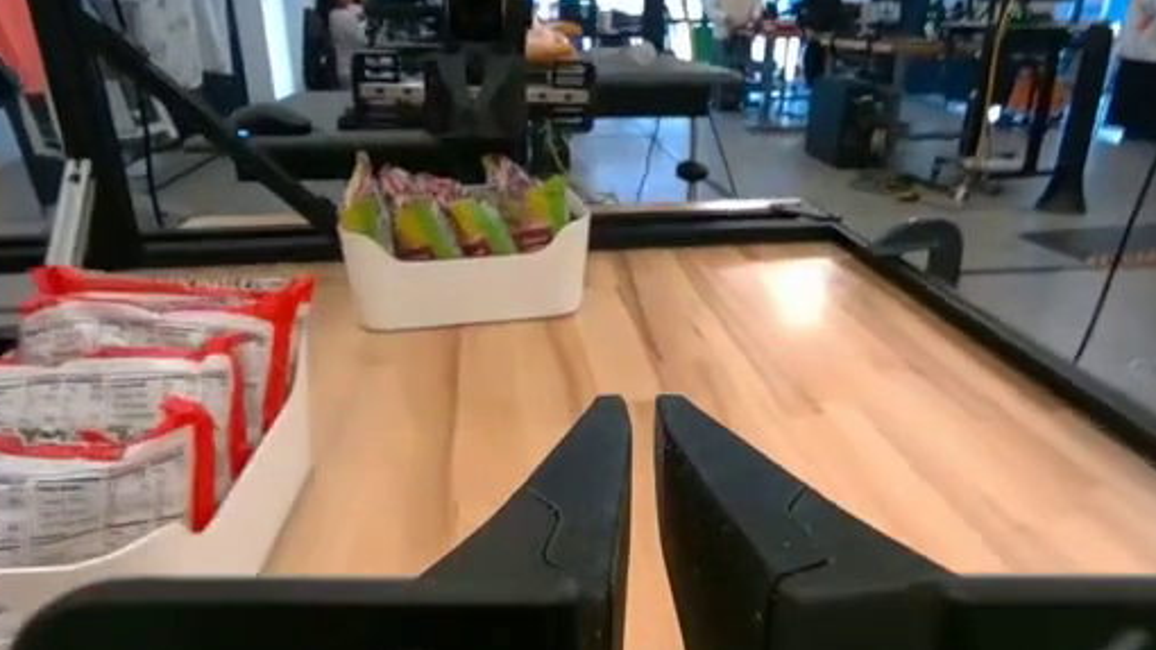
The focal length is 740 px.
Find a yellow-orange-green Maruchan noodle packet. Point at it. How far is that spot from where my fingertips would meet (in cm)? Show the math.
Where the fingertips would meet: at (646, 423), depth ≈ 10.9 cm
Yellow-orange-green Maruchan noodle packet: at (483, 236), depth ≈ 56.0 cm
Ahead = object depth − fingertip depth = 56.0 − 10.9 = 45.1 cm
Right of the fingertips ≈ -8.0 cm
Down from the fingertips ≈ -6.5 cm
Straight-line distance = √(ahead² + right² + down²) = √(45.1² + (-8.0)² + (-6.5)²) = 46.3 cm
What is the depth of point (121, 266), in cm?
71.2
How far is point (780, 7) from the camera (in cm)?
448.5
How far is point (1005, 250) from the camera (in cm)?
339.2
